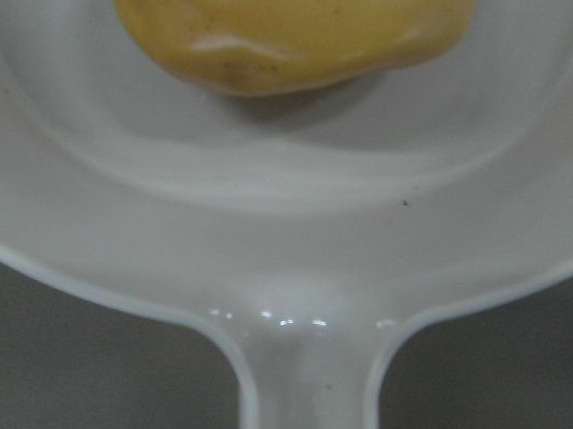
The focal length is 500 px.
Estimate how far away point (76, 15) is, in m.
0.15
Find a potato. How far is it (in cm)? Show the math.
Pixel: (241, 21)
Opposite edges: (122, 21), (469, 21)
Size in the image = 469 − 122 = 347 px
True size ≈ 8.4 cm
Depth = focal length × true size / size in the image = 500 × 8.4 / 347 = 12.1 cm
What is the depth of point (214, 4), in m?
0.11
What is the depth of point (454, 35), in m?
0.12
